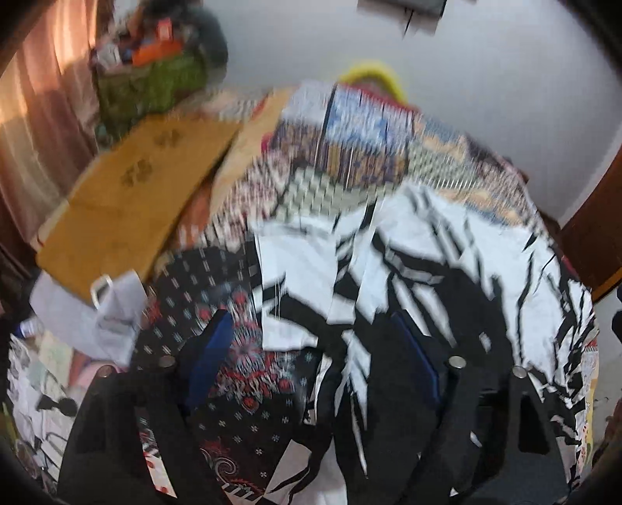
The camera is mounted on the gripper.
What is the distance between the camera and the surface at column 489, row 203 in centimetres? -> Roughly 34.9 centimetres.
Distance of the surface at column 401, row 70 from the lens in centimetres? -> Estimated at 94.9 centimetres.
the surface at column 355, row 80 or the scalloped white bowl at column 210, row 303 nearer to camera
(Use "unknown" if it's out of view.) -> unknown
